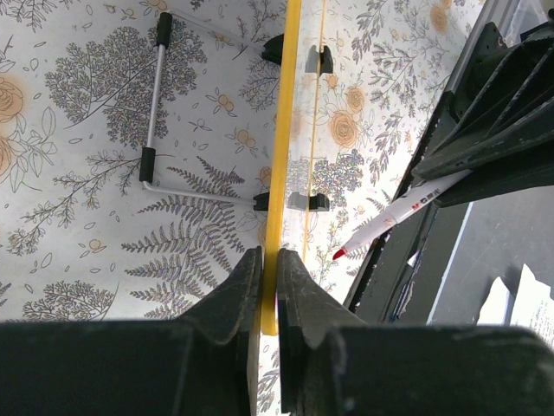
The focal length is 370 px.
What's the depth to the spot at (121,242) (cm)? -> 28.5
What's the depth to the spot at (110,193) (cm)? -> 28.3
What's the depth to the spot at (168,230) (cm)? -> 30.5
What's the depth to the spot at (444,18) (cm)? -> 53.3
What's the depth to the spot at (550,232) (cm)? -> 68.7
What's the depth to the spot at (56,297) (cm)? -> 26.0
